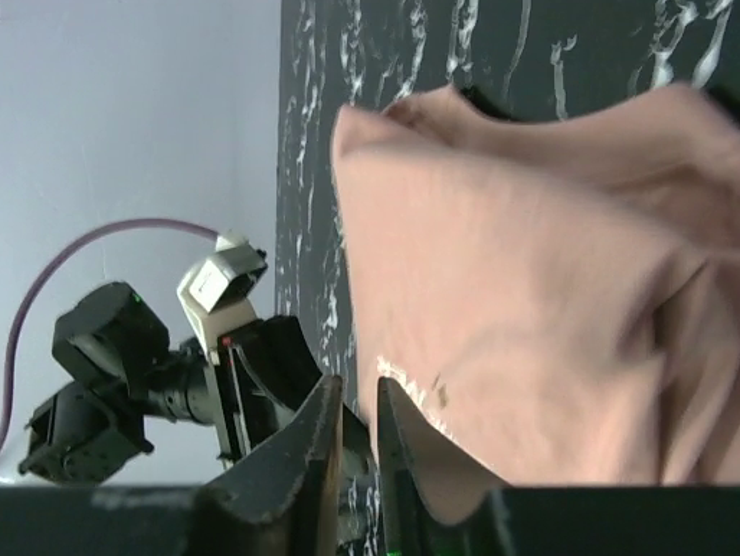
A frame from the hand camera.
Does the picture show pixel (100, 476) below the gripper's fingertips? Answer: yes
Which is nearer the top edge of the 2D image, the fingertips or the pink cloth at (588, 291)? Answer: the pink cloth at (588, 291)
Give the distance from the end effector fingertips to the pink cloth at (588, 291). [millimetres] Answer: roughly 73 mm
